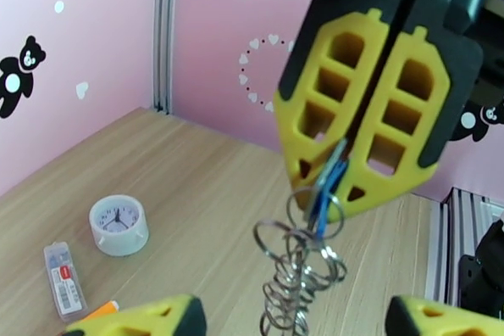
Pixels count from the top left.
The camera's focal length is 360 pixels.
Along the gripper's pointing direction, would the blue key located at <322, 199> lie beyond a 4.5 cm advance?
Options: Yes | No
No

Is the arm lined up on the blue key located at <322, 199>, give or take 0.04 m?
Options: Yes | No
Yes

